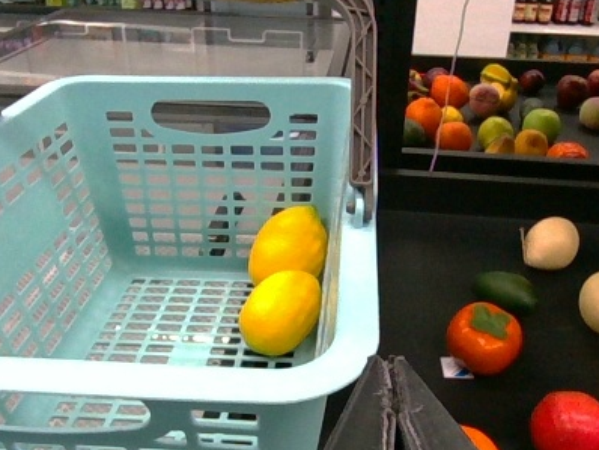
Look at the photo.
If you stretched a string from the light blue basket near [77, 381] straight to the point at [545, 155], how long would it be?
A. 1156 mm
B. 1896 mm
A.
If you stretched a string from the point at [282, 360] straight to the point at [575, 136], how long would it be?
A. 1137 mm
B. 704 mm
A.
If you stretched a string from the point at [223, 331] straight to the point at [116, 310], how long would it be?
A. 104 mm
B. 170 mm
A.
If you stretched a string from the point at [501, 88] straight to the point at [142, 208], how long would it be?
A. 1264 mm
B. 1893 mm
A.
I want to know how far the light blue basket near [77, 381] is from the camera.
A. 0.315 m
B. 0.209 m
B.
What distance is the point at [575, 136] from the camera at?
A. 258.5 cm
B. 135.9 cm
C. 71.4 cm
B.
